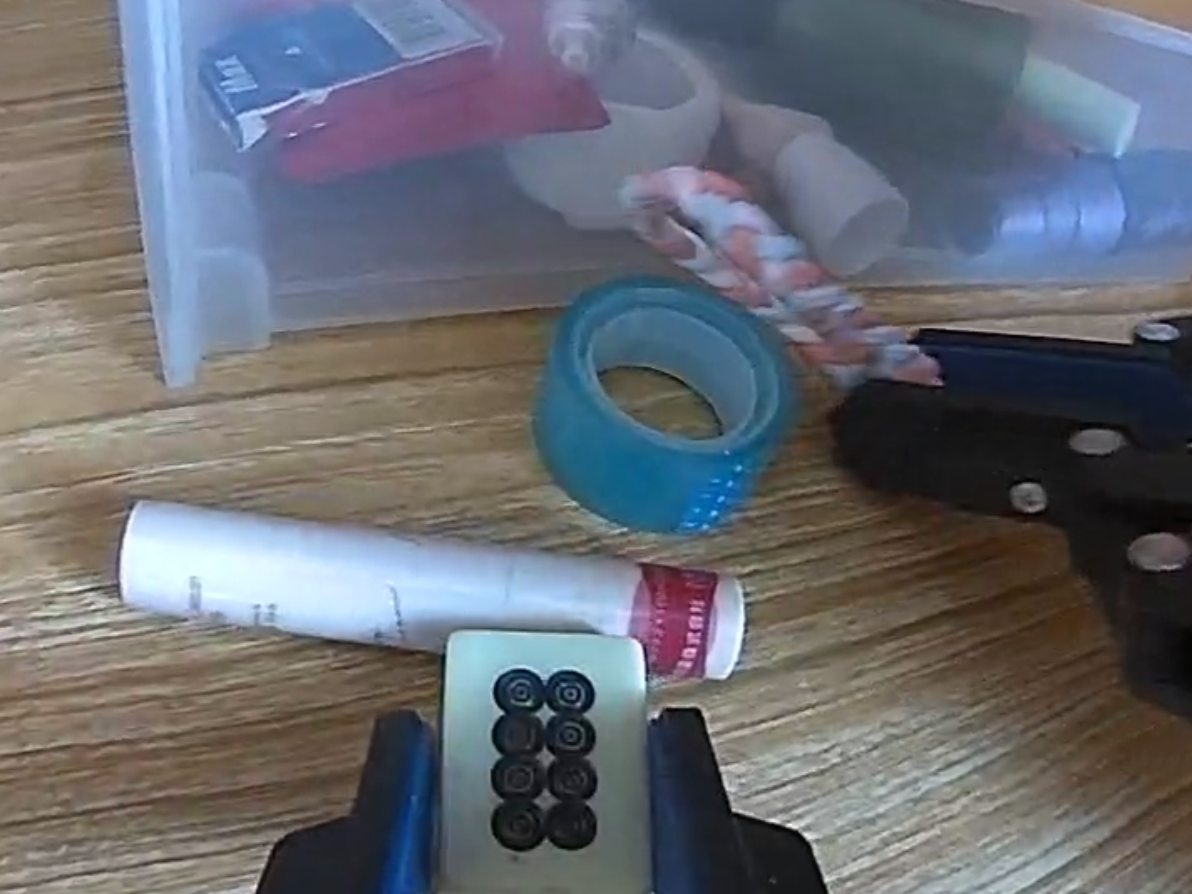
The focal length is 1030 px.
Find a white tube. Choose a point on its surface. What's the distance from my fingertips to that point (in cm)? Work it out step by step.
Where the fingertips would meet: pixel (541, 754), depth ≈ 13.1 cm
White tube: pixel (241, 570), depth ≈ 12.7 cm
Forward = object depth − fingertip depth = 12.7 − 13.1 = -0.4 cm
Right of the fingertips ≈ -3.8 cm
Down from the fingertips ≈ -2.4 cm
Distance = √(forward² + right² + down²) = √((-0.4)² + (-3.8)² + (-2.4)²) = 4.5 cm
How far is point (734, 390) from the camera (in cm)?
16.5
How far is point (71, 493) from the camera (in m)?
0.14
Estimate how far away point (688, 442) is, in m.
0.15
